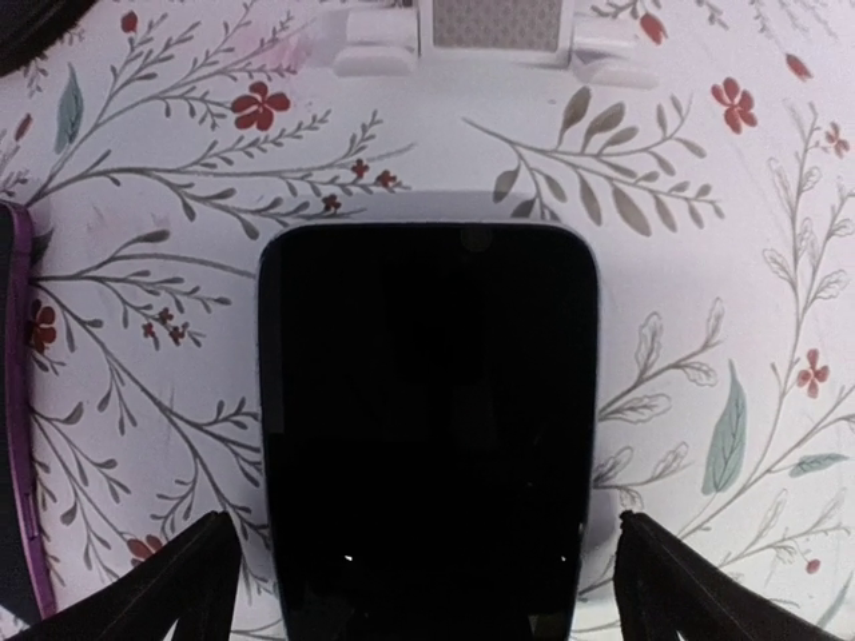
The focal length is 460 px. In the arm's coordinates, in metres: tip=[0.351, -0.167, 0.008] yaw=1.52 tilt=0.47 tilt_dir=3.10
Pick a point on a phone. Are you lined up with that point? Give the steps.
Phone: at (429, 350)
Where the gripper would land: (424, 544)
Error right in the picture ≈ 0.001 m
Error up in the picture ≈ 0.045 m
Picture right, in the arm's axes = (cos(yaw), sin(yaw)) = (cos(1.52), sin(1.52)) = (0.051, 0.999)
Picture up, in the arm's axes = (-sin(yaw), cos(yaw)) = (-0.999, 0.051)
Move = error right * picture right + error up * picture up = 0.001 * (0.051, 0.999) + 0.045 * (-0.999, 0.051) = (-0.045, 0.003) m
New position = tip + move = (0.351, -0.167) + (-0.045, 0.003) = (0.306, -0.164) m
Length of the move = sqrt((-0.045)^2 + 0.003^2) = 0.045 m
Lined up (within 0.02 m)? 0.045 >= 0.02, so no
